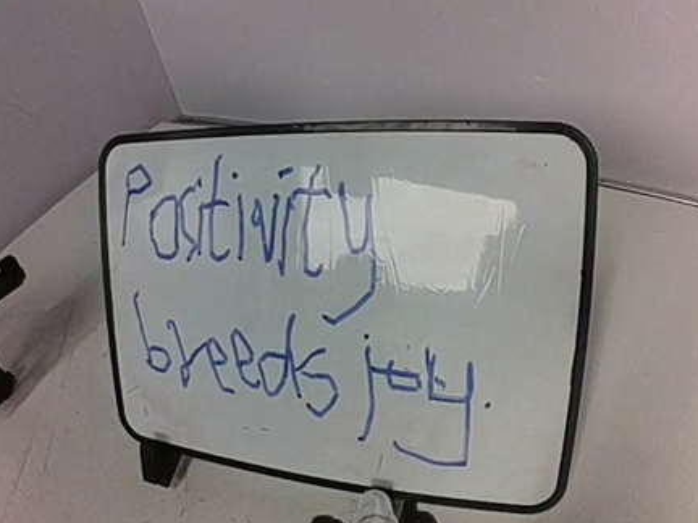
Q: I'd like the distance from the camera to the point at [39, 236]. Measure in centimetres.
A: 69 cm.
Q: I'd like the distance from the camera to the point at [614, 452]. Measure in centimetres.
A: 31 cm.
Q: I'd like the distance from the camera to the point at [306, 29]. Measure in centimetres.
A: 65 cm.
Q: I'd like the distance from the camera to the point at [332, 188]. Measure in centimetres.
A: 29 cm.
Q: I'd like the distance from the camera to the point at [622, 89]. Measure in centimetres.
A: 47 cm.
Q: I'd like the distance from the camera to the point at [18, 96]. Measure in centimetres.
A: 68 cm.
